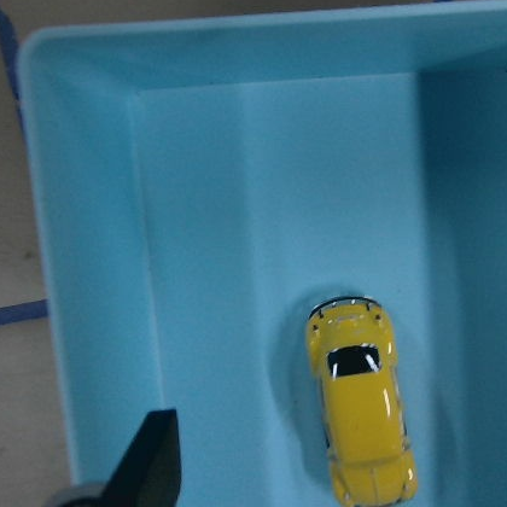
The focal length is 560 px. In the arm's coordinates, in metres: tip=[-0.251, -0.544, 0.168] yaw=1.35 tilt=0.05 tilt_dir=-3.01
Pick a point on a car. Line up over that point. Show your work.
Car: pixel (351, 343)
Going straight down, the gripper lands at: (332, 315)
Error right in the image: about 0.010 m
Error up in the image: about -0.012 m
Image right, in the arm's axes = (cos(yaw), sin(yaw)) = (cos(1.35), sin(1.35)) = (0.219, 0.976)
Image up, in the arm's axes = (-sin(yaw), cos(yaw)) = (-0.976, 0.219)
Move = error right * image right + error up * image up = 0.010 * (0.219, 0.976) + (-0.012) * (-0.976, 0.219) = (0.014, 0.007) m
Target = tip + move = (-0.251, -0.544) + (0.014, 0.007) = (-0.237, -0.537) m
Distance to move = sqrt(0.014^2 + 0.007^2) = 0.016 m
Already lined up (within 0.02 m)? 0.016 < 0.02, so yes
